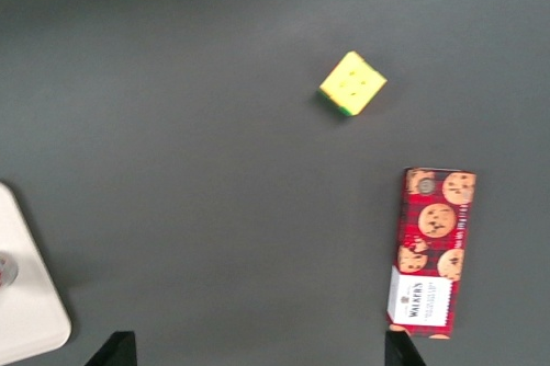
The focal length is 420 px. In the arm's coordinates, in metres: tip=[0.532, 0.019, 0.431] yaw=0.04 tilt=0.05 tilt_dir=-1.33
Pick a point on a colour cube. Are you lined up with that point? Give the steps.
Colour cube: at (352, 84)
Going straight down, the gripper lands at: (274, 175)
Gap right in the picture ≈ 0.100 m
Gap up in the picture ≈ 0.117 m
Picture right, in the arm's axes = (cos(yaw), sin(yaw)) = (cos(0.04), sin(0.04)) = (0.999, 0.040)
Picture up, in the arm's axes = (-sin(yaw), cos(yaw)) = (-0.040, 0.999)
Move = gap right × picture right + gap up × picture up = 0.100 × (0.999, 0.040) + 0.117 × (-0.040, 0.999) = (0.095, 0.121) m
Goal = tip + move = (0.532, 0.019) + (0.095, 0.121) = (0.627, 0.140) m
Distance to move = √(0.095² + 0.121²) = 0.154 m
Lined up (within 0.02 m)? 0.154 ≥ 0.02, so no
